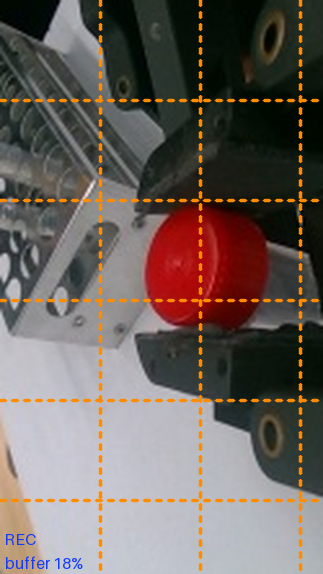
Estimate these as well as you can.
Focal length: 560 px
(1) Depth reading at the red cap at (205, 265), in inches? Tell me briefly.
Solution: About 3.7 inches.
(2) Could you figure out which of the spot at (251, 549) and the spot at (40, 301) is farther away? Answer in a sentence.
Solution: The spot at (40, 301) is further away.
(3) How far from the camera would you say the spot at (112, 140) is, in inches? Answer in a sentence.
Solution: It's roughly 13.4 inches from the lens.
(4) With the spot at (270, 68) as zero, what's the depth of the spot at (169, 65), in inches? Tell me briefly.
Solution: by 2.0 inches
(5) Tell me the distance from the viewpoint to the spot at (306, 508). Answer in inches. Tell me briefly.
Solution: Estimated at 9.2 inches.
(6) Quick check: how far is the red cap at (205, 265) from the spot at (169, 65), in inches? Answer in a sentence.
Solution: I get 2.0 inches.
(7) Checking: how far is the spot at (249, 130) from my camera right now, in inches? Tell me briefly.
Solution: Maybe 2.9 inches.
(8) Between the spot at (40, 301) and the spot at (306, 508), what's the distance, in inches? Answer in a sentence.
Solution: My estimate is 6.7 inches.
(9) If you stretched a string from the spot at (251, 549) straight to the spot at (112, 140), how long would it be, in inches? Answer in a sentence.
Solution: That's roughly 9.3 inches.
